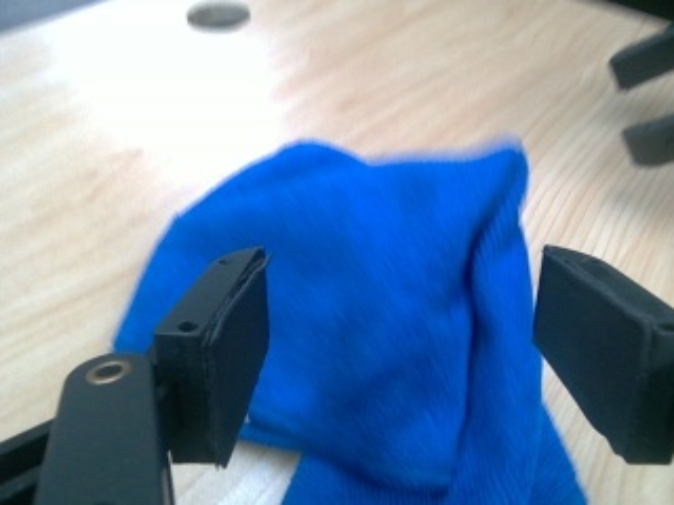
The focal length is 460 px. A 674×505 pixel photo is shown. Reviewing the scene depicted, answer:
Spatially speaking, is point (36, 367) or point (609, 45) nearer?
point (36, 367)

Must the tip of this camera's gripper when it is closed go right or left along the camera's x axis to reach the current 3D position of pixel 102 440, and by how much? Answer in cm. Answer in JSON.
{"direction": "left", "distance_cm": 4.1}

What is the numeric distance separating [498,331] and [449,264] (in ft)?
0.10

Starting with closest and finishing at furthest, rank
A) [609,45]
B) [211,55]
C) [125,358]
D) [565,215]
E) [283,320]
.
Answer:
[125,358]
[283,320]
[565,215]
[211,55]
[609,45]

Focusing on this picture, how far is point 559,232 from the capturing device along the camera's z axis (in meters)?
0.22

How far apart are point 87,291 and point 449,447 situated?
16.0 cm

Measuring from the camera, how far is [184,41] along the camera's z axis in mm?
340

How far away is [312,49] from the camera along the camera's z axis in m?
0.34

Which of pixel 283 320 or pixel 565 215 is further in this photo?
pixel 565 215

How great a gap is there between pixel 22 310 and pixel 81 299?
0.02 metres

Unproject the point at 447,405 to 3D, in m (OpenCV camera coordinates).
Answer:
(0.038, 0.052, 0.155)

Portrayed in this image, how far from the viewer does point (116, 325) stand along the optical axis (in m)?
0.19

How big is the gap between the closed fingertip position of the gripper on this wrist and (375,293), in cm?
6.3

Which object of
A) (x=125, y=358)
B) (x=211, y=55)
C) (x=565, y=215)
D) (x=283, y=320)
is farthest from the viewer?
(x=211, y=55)

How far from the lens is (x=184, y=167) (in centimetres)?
25.1

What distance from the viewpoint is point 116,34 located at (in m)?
0.34

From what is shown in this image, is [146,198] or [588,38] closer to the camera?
[146,198]

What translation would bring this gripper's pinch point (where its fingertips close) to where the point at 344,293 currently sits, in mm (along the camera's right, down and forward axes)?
(-11, 8, 65)

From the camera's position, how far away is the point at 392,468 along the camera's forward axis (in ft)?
0.48

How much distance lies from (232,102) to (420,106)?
0.391 ft

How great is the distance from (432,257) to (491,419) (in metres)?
0.06

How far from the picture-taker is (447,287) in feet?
0.58

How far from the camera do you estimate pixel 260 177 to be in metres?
0.21

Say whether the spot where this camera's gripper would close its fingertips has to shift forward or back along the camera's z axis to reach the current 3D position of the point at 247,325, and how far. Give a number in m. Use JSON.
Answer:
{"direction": "back", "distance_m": 0.026}

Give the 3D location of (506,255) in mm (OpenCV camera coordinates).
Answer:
(70, 1, 186)

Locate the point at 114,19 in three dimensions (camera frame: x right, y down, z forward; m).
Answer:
(-0.172, -0.180, 0.358)

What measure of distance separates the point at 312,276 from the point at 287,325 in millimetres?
21
